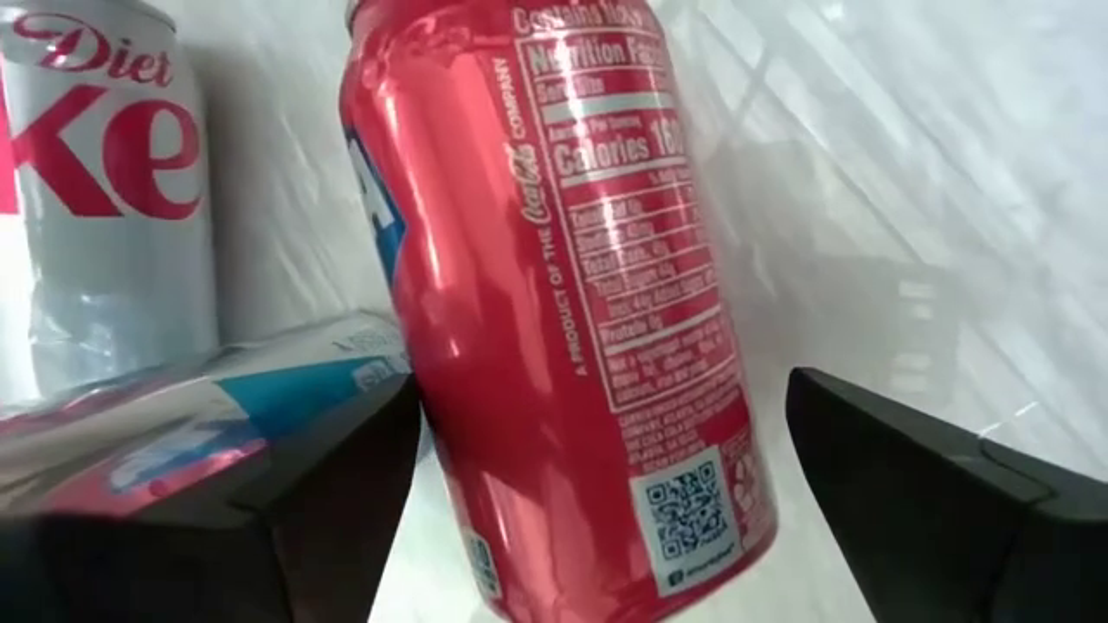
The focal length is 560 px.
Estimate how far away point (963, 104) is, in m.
0.123
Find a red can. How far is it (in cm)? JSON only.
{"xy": [554, 296], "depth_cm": 8.7}
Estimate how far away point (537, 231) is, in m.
0.086
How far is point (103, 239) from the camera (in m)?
0.135
